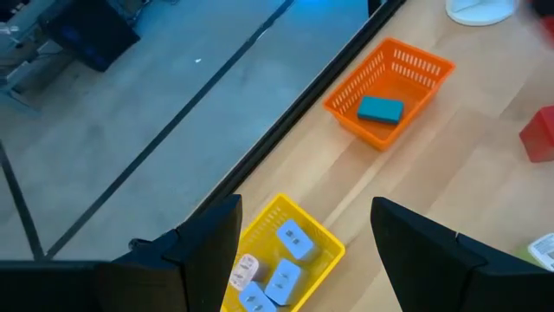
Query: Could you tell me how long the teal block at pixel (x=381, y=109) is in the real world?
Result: 63 mm
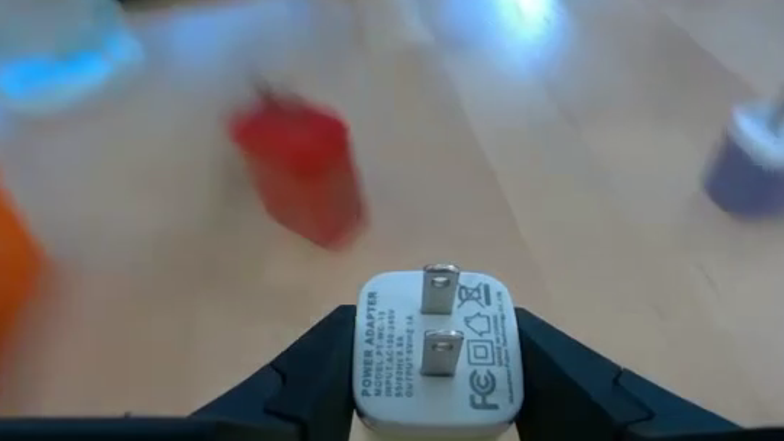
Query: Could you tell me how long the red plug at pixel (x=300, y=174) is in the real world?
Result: 72 mm
